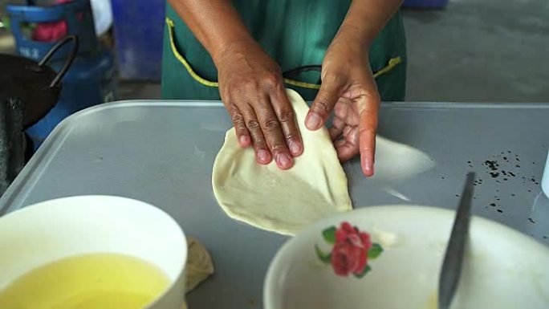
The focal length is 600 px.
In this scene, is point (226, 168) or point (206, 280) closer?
point (206, 280)

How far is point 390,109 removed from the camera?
83 centimetres

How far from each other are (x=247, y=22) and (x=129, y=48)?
150cm

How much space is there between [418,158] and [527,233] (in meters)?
0.16

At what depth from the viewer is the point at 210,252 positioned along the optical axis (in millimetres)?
565

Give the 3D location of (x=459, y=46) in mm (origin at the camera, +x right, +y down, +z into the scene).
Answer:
(878, -514, 2842)

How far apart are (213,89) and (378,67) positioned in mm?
264

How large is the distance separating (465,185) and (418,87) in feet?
6.73

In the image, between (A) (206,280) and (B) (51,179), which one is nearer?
(A) (206,280)

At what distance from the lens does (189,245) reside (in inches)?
21.4

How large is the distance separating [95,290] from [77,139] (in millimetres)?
363

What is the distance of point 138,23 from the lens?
7.35ft

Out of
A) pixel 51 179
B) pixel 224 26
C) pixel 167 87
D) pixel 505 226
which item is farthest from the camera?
pixel 167 87

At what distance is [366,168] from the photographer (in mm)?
686

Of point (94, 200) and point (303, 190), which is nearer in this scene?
point (94, 200)

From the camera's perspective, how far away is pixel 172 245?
0.43 metres

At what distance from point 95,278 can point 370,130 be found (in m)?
0.37

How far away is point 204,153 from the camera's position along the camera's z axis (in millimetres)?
733

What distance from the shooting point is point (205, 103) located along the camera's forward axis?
0.85 meters

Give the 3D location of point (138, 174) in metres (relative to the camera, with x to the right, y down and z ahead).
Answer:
(-0.16, 0.02, 0.69)

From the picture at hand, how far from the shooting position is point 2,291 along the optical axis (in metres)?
0.44

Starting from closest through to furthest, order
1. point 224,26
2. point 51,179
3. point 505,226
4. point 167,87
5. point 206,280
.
1. point 505,226
2. point 206,280
3. point 51,179
4. point 224,26
5. point 167,87

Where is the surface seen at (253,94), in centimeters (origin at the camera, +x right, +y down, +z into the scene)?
(-3, -7, 73)
